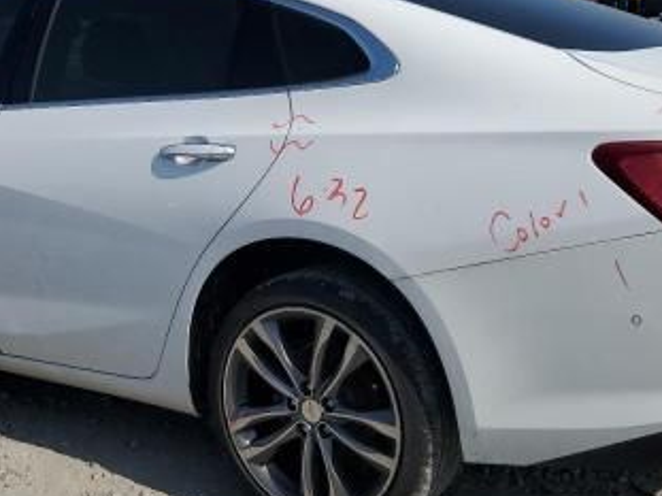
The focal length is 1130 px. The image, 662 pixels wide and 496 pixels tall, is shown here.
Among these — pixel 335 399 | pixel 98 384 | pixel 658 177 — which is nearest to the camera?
pixel 658 177

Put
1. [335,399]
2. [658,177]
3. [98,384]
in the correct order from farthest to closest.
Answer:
[98,384] → [335,399] → [658,177]

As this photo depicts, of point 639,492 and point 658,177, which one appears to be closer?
point 658,177

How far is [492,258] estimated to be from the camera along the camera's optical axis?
2.62m

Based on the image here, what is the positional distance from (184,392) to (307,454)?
46cm

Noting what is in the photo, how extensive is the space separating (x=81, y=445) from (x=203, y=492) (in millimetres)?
579

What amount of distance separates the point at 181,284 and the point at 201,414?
436 mm

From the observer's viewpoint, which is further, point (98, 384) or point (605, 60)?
point (98, 384)

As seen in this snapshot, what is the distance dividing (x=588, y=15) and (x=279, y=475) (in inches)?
63.7

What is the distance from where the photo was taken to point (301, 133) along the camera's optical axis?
116 inches

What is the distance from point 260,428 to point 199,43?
1128mm

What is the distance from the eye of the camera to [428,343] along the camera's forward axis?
2.78 m

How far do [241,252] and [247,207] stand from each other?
14 cm

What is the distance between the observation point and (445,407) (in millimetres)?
2794

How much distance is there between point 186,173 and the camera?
122 inches

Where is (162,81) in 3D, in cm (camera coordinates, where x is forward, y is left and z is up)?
(332, 50, 49)

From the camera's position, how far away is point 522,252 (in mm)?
2589

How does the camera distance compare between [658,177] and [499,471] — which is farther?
[499,471]

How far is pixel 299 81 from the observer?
3059 millimetres

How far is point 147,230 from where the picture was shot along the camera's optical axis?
3.17 m

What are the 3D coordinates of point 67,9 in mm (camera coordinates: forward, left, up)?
(3633, 855, 772)

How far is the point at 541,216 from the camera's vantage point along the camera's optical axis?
2.57 meters

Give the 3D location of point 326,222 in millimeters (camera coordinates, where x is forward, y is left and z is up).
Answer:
(2829, 11, 64)
